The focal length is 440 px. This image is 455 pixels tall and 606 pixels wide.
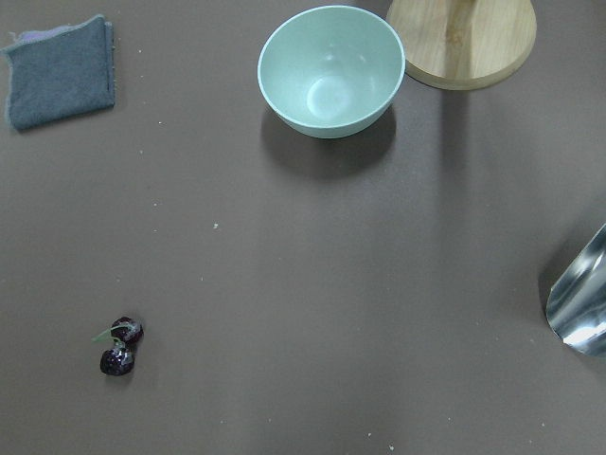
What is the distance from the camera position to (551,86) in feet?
1.386

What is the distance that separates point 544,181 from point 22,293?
50.7cm

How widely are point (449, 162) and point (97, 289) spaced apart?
0.357 m

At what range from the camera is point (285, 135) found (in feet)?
1.459

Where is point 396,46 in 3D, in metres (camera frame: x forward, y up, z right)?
(0.397, 0.163, 0.084)

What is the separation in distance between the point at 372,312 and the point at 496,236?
128 millimetres

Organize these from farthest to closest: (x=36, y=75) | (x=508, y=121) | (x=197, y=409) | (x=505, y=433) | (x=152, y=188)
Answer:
(x=36, y=75) → (x=152, y=188) → (x=508, y=121) → (x=197, y=409) → (x=505, y=433)

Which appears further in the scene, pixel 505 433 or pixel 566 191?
pixel 566 191

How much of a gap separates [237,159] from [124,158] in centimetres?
12.3

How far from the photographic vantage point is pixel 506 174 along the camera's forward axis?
0.402 meters

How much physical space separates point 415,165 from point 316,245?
0.121 meters

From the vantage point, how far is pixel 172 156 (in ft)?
1.492

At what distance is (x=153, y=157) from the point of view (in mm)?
457

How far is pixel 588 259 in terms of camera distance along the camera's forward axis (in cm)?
34.5

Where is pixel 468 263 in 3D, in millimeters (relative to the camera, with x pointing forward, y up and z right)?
(382, -32, 143)

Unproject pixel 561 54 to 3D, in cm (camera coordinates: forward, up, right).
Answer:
(43.2, 17.0, 25.5)

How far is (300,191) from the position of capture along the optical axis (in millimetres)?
424

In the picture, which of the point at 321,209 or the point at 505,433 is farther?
the point at 321,209

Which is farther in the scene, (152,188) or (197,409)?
(152,188)

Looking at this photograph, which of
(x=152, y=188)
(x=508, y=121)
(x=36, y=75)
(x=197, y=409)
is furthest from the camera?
(x=36, y=75)

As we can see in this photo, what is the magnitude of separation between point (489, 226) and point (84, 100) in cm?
43.8

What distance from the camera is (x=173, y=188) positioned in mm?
443

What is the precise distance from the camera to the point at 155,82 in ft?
1.598
